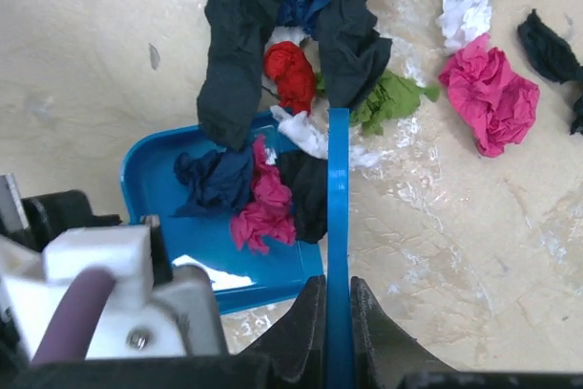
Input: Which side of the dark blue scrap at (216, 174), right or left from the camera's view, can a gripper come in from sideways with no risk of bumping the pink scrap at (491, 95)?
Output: left
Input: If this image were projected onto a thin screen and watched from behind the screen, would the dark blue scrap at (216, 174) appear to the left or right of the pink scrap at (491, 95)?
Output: right
